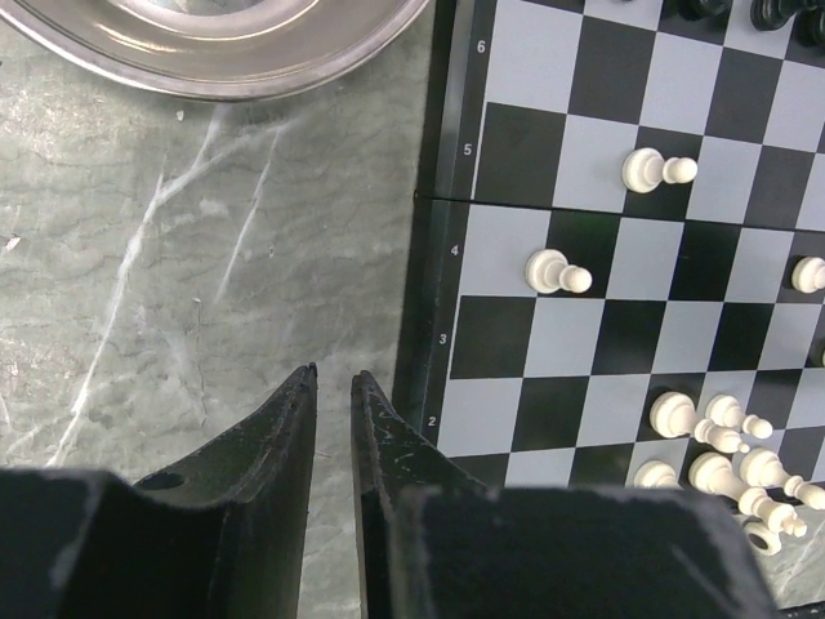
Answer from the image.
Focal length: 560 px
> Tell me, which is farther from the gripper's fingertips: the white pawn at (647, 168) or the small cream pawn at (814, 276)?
The small cream pawn
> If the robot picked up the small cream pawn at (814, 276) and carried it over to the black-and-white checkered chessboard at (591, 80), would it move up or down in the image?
Up
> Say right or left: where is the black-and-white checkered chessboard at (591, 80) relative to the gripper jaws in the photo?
Right
